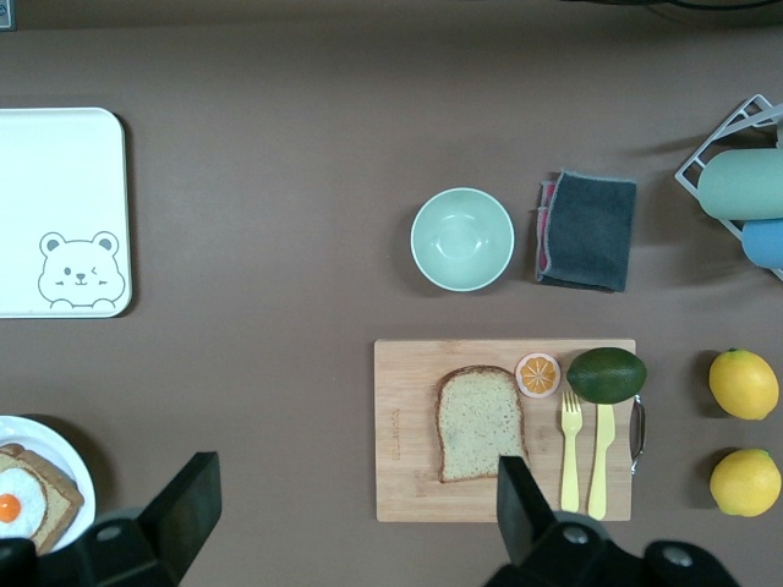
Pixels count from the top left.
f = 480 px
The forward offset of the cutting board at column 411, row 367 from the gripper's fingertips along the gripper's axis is 17 inches.
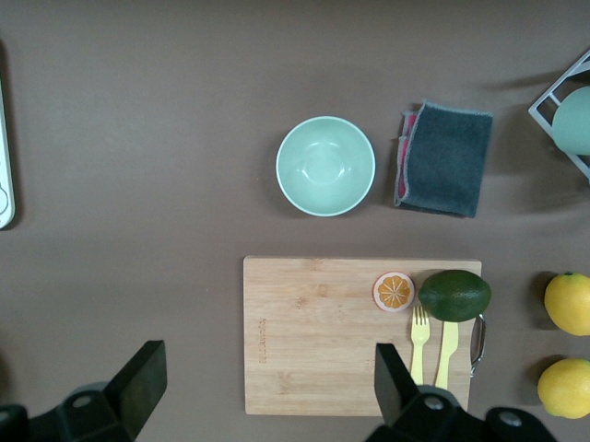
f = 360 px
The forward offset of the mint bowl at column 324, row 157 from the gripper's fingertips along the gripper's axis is 12 inches.
